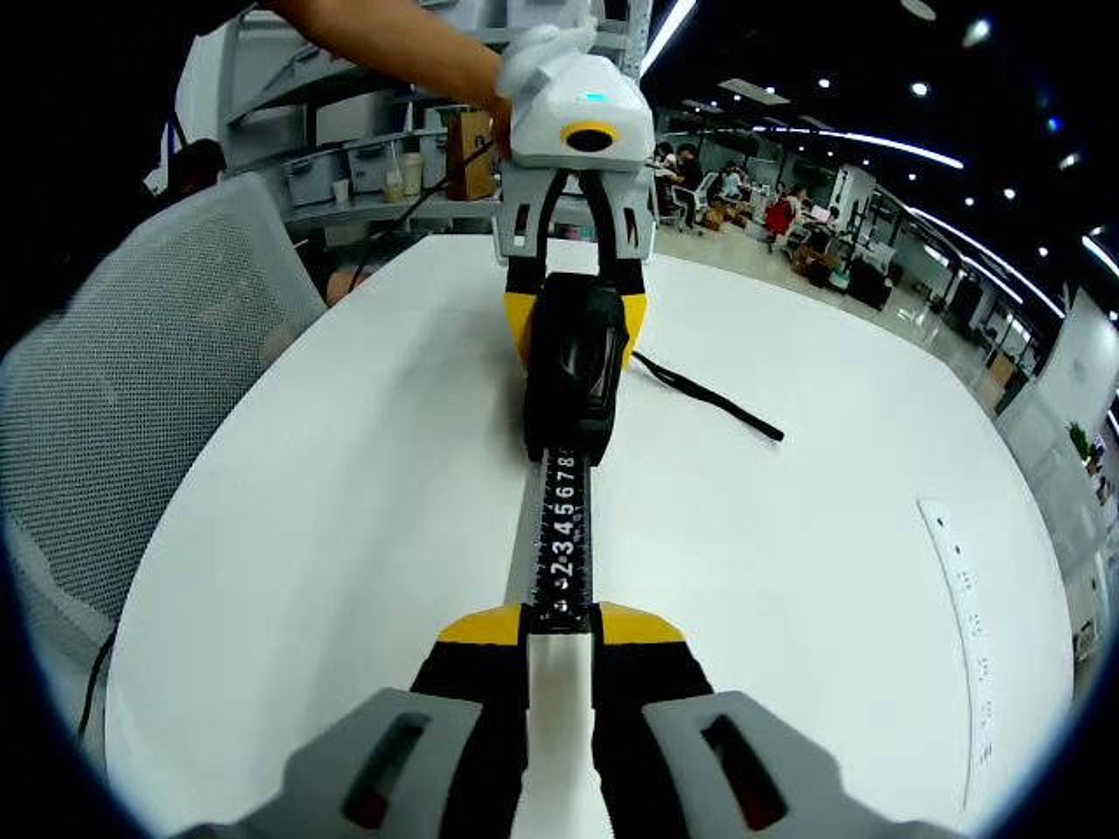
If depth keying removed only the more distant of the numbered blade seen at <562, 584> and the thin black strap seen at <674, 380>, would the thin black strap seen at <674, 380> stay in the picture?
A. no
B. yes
A
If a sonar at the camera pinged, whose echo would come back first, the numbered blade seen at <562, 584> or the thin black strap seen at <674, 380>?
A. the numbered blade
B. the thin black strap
A
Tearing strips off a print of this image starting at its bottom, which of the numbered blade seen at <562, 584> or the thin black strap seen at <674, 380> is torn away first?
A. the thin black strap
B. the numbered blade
B
